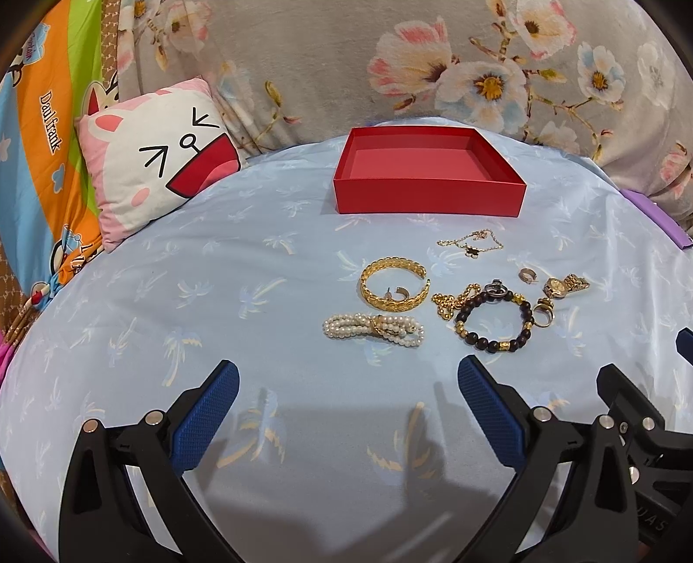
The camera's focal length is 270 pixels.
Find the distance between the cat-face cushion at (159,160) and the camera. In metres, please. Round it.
About 0.38 metres from the camera.
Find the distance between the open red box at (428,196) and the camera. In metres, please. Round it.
About 0.29 metres from the camera.
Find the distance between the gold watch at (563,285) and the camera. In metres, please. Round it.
About 0.19 metres from the camera.
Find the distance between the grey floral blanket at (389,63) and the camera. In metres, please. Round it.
About 0.41 metres from the camera.
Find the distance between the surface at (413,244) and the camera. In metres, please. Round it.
About 0.26 metres from the camera.
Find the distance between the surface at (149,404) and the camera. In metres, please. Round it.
About 0.14 metres from the camera.
